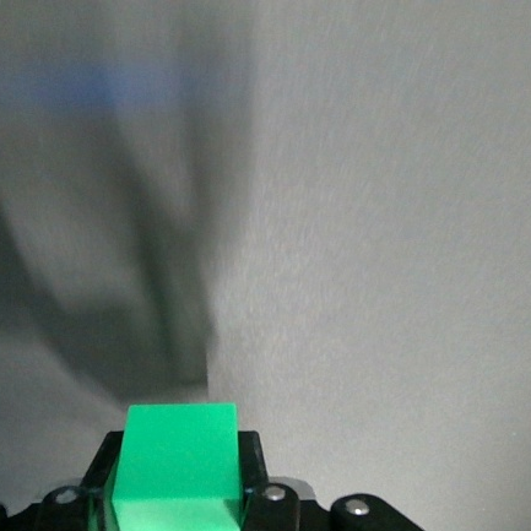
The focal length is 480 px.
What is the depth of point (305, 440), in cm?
20.5
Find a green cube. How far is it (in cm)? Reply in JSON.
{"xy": [178, 487], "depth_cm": 12.7}
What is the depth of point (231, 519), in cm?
12.8
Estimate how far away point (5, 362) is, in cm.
15.3
